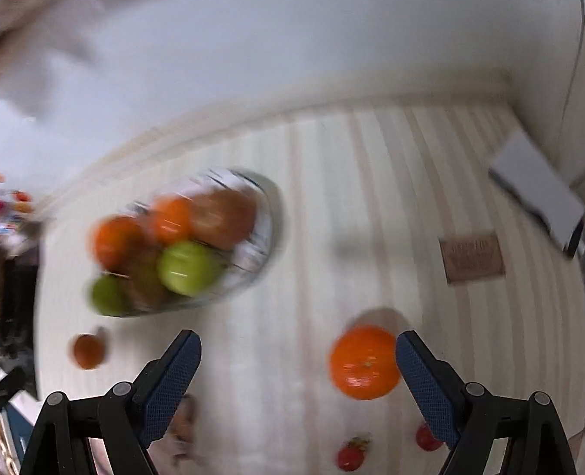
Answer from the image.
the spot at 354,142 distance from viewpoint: 30.8 cm
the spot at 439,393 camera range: 6.4 cm
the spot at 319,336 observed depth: 24.1 cm
